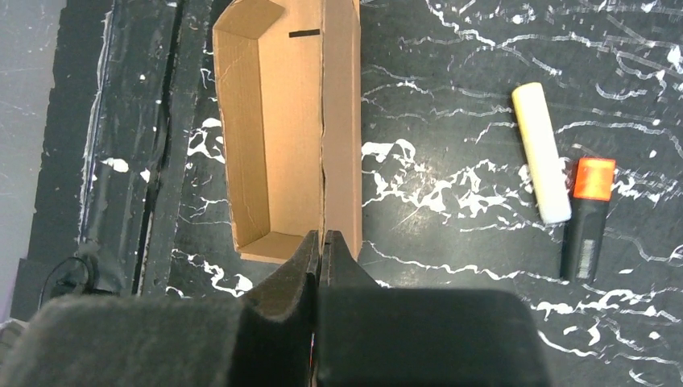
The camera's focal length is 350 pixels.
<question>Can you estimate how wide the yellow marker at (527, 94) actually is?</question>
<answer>2.4 centimetres.</answer>
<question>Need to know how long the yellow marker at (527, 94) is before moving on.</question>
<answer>11.8 centimetres.</answer>
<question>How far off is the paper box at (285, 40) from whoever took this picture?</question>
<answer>28.0 centimetres.</answer>
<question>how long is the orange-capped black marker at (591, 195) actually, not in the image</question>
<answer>10.3 centimetres.</answer>
